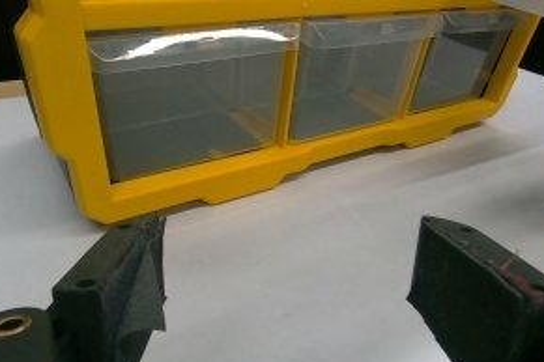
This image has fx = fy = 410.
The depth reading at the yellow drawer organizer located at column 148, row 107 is 21.8 cm.
